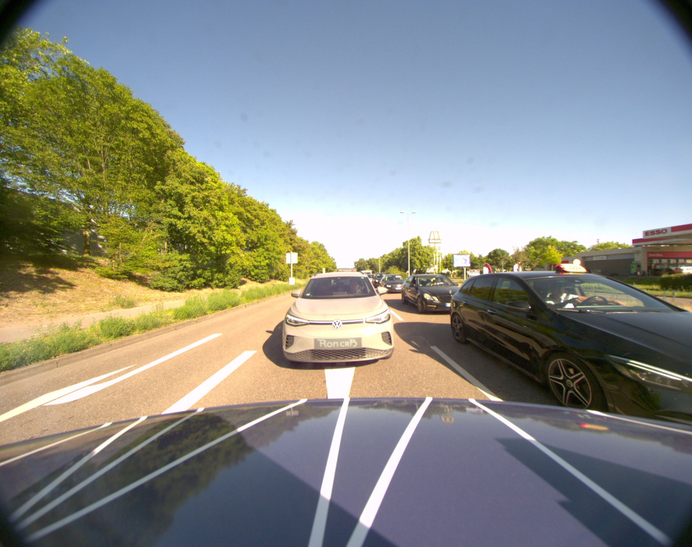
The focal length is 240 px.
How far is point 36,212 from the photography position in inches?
417

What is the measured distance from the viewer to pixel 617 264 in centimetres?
3774

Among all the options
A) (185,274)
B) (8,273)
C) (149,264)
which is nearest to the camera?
(8,273)

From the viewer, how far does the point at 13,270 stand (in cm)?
1002

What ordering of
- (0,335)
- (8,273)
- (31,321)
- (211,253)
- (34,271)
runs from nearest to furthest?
(0,335), (31,321), (8,273), (34,271), (211,253)

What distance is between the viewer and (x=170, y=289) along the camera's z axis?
15404 millimetres

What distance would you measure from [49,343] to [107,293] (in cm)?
750

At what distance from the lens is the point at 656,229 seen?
89.6 ft

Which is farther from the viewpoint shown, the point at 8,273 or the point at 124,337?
the point at 8,273

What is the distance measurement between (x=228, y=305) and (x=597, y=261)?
56.1 m

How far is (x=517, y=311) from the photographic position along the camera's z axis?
12.7ft

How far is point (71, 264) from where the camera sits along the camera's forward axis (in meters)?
12.9

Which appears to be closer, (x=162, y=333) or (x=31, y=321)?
(x=162, y=333)

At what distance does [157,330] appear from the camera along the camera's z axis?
279 inches

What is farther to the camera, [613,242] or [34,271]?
[613,242]

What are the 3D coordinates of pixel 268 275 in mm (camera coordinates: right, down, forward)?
(-10397, -136, 32207)

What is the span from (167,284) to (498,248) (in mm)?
70940

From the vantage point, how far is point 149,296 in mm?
13078

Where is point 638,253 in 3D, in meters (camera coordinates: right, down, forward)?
(41.36, -3.28, 34.48)

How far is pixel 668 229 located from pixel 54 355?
152ft

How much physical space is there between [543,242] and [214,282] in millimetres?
78226

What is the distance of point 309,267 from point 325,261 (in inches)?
368

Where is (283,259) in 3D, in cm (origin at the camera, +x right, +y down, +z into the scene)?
(-940, -243, 3570)
